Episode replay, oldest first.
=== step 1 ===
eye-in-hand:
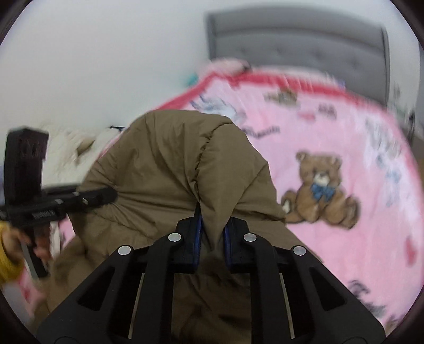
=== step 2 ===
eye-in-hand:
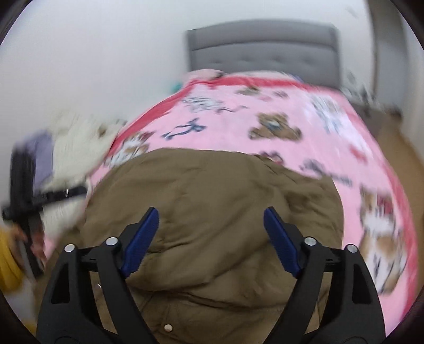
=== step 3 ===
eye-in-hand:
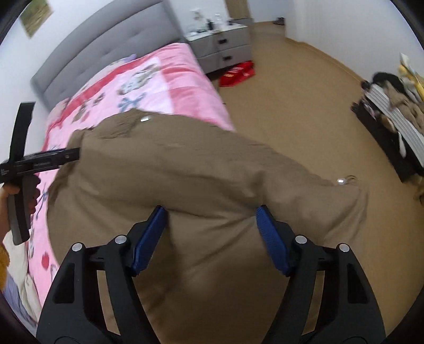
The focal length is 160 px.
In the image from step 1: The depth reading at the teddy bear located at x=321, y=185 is 30 centimeters.
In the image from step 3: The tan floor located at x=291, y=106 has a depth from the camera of 94 centimeters.
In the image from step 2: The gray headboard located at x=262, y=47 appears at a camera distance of 115 centimeters.
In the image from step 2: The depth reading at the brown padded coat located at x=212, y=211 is 19 centimeters.
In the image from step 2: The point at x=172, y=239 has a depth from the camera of 17 centimeters.
